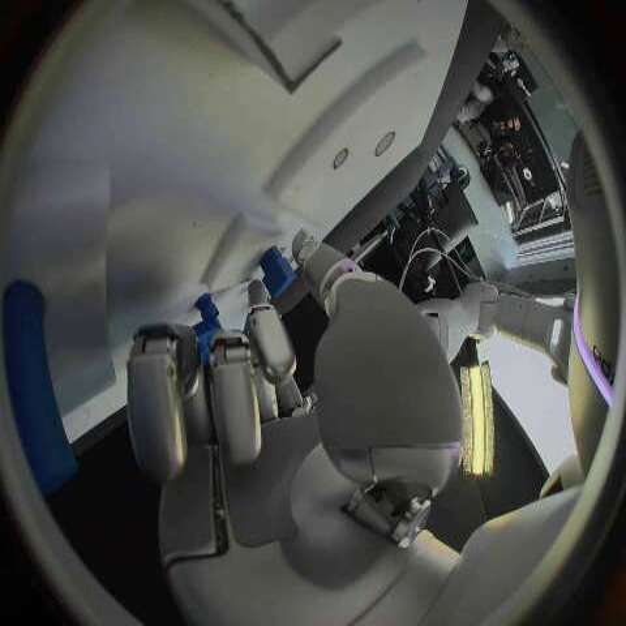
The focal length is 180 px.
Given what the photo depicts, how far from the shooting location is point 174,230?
0.06 meters

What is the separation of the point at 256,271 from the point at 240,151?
95 mm

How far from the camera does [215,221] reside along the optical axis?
71 mm

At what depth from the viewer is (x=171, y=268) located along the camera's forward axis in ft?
0.23

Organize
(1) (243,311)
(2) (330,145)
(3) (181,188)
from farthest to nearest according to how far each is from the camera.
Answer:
(1) (243,311), (2) (330,145), (3) (181,188)

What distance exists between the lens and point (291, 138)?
0.205ft

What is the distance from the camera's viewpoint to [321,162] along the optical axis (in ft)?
0.28

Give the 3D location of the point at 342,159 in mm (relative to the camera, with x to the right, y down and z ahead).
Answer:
(22, -78, 95)

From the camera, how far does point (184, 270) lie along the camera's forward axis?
0.257 feet

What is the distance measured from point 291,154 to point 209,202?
1.64 inches

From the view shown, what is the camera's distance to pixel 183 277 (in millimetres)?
81

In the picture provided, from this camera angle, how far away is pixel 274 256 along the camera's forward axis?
12.6 cm

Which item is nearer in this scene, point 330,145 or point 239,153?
point 239,153

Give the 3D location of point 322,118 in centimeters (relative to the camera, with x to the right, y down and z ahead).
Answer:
(0.7, -7.4, 6.3)

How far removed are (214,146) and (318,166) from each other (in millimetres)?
62

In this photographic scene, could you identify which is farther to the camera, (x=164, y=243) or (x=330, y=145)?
(x=330, y=145)

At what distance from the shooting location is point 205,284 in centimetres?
10.7

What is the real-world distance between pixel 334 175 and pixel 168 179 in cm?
10.0

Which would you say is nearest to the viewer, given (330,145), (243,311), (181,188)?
(181,188)

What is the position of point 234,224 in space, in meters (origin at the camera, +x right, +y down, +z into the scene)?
(-0.038, -0.036, 0.082)

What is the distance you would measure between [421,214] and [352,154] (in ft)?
2.09

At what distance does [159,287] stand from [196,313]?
0.06 meters

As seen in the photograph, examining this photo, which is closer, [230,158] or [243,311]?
[230,158]
